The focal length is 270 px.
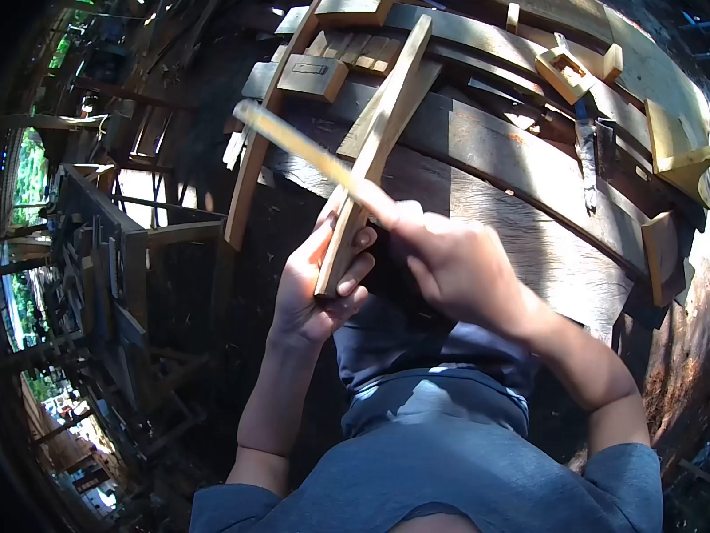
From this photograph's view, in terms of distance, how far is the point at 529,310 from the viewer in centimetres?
19.5

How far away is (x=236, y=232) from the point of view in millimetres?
422

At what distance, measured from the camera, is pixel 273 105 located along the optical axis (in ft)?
1.205

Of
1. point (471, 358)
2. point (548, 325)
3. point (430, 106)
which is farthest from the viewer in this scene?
point (471, 358)

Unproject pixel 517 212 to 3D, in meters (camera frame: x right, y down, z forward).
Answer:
(0.214, -0.072, 0.311)

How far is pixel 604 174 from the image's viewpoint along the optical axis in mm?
261

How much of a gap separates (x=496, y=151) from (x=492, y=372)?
31.4 centimetres

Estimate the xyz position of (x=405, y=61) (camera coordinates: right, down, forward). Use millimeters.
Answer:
(54, -243, 251)

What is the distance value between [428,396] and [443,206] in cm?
25.2

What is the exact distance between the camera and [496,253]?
204mm

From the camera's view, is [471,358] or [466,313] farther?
[471,358]

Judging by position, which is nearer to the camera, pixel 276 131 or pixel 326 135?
pixel 276 131

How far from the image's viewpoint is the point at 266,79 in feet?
1.297

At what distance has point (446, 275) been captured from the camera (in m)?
0.196

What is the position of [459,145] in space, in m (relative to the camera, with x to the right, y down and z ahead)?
(0.136, -0.161, 0.316)

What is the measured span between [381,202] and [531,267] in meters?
0.246

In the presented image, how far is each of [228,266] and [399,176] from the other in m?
1.114

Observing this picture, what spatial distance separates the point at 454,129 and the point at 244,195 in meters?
0.330

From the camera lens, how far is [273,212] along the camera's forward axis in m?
1.215

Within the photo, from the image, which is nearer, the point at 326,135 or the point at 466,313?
the point at 466,313

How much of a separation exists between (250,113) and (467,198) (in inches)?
11.02

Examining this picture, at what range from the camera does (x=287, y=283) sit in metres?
0.236

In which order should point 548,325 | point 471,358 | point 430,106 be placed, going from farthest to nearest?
point 471,358
point 430,106
point 548,325
